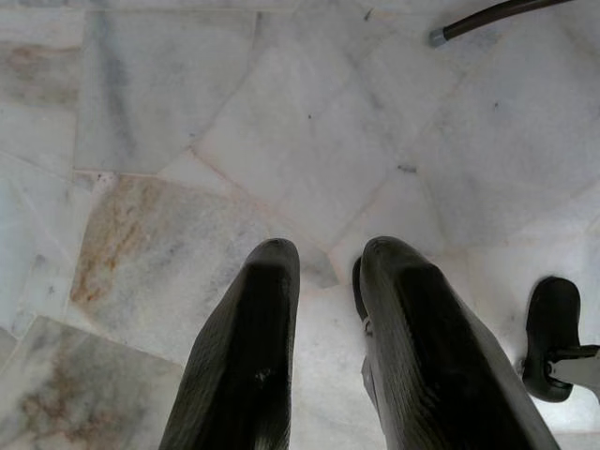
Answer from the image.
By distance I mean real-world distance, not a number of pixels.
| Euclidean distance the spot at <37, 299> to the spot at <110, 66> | 0.480 m |
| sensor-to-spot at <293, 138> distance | 0.688 m |
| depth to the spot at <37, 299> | 0.748 m |
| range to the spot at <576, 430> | 0.620 m |
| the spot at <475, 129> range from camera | 0.651 m |
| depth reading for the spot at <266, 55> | 0.700 m |
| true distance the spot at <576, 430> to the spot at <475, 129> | 0.521 m |
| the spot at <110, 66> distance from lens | 0.741 m |
